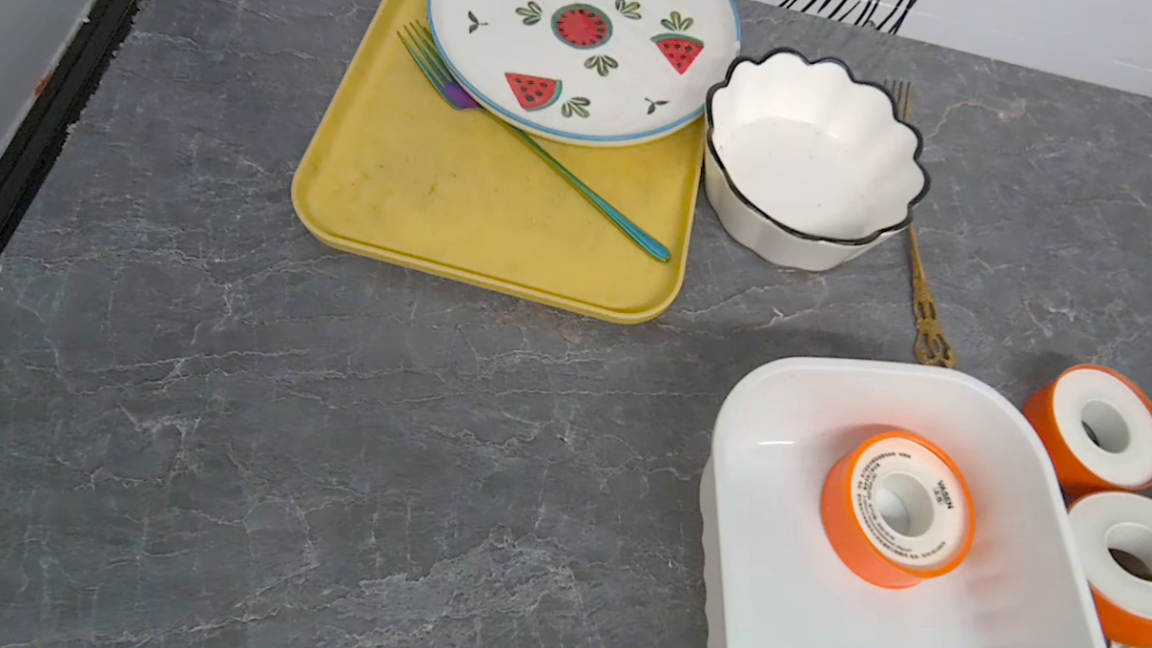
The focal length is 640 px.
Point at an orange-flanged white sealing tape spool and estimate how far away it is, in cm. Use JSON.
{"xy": [894, 492], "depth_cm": 33.5}
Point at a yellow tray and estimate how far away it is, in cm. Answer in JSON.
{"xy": [423, 190], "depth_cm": 37.6}
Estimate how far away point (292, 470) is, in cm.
30.7
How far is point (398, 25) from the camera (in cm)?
41.8
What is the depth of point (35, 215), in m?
0.335
